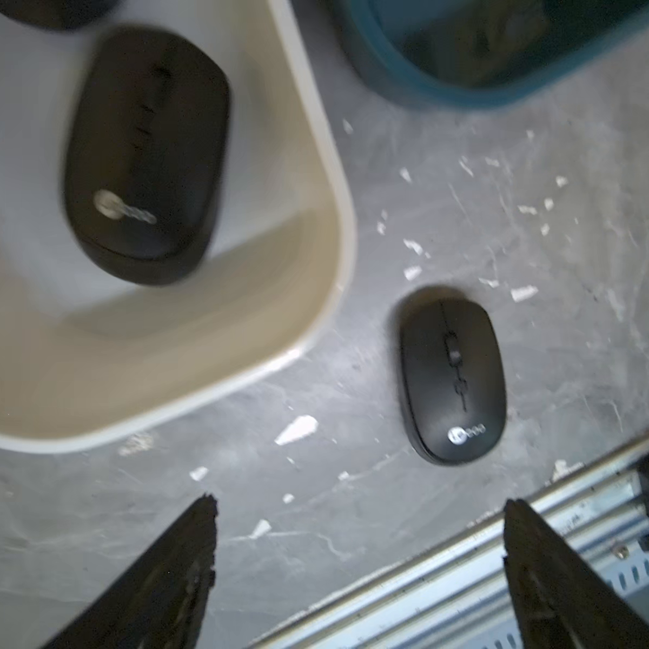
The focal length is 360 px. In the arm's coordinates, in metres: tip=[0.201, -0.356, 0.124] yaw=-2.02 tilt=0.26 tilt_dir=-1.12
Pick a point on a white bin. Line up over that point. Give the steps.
White bin: pixel (46, 357)
Spot straight below the gripper: (320, 352)
Gap right in the image ≈ -0.139 m
Gap up in the image ≈ 0.006 m
Image right, in the arm's axes = (cos(yaw), sin(yaw)) = (cos(-2.02), sin(-2.02)) = (-0.434, -0.901)
Image up, in the arm's axes = (-sin(yaw), cos(yaw)) = (0.901, -0.434)
Move = gap right × image right + gap up × image up = -0.139 × (-0.434, -0.901) + 0.006 × (0.901, -0.434) = (0.066, 0.123) m
Goal = tip + move = (0.201, -0.356) + (0.066, 0.123) = (0.267, -0.233) m
Length of the move = √(0.066² + 0.123²) = 0.140 m
Lined up before moving (within 0.02 m)? 0.140 ≥ 0.02, so no
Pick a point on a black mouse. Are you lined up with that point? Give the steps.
Black mouse: pixel (151, 123)
Spot straight below the gripper: (320, 352)
Gap right in the image ≈ -0.066 m
Gap up in the image ≈ 0.105 m
Image right, in the arm's axes = (cos(yaw), sin(yaw)) = (cos(-2.02), sin(-2.02)) = (-0.434, -0.901)
Image up, in the arm's axes = (-sin(yaw), cos(yaw)) = (0.901, -0.434)
Move = gap right × image right + gap up × image up = -0.066 × (-0.434, -0.901) + 0.105 × (0.901, -0.434) = (0.123, 0.014) m
Goal = tip + move = (0.201, -0.356) + (0.123, 0.014) = (0.324, -0.342) m
Length of the move = √(0.123² + 0.014²) = 0.124 m
Lined up (within 0.02 m)? 0.124 ≥ 0.02, so no
